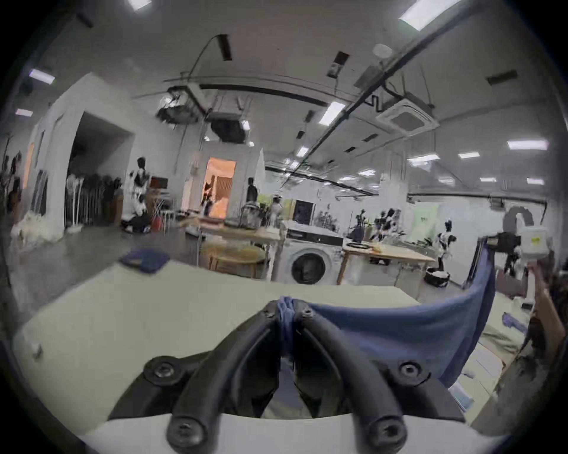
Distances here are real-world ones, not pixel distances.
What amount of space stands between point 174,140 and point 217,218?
5.31 m

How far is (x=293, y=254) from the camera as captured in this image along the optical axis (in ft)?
5.18

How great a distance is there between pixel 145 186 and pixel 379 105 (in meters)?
5.58

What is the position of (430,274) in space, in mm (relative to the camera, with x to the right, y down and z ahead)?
(3493, 1132, 2941)

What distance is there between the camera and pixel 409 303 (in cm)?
90.5

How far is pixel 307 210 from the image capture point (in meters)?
8.34

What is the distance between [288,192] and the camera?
8537 millimetres

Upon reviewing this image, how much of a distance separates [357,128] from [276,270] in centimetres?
774.0

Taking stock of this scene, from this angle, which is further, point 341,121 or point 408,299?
point 341,121

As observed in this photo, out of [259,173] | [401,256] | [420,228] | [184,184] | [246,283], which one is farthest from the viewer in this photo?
[259,173]

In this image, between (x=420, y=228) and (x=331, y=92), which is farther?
(x=420, y=228)

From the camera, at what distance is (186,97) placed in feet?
12.76

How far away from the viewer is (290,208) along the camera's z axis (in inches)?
323.96

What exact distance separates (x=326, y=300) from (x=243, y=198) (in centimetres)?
588.4

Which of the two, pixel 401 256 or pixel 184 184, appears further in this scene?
pixel 184 184

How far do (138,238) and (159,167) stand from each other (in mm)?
3201

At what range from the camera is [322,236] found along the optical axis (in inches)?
62.25

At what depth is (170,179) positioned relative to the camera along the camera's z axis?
16.654 feet

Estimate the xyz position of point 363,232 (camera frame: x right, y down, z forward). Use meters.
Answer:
(1.117, 0.070, 2.219)

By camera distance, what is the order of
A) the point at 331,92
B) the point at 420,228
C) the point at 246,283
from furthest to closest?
the point at 420,228, the point at 331,92, the point at 246,283

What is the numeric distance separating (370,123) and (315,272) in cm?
708.4

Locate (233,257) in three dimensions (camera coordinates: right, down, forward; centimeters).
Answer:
(-53.9, 31.1, 171.1)

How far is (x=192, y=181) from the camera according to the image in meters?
5.66
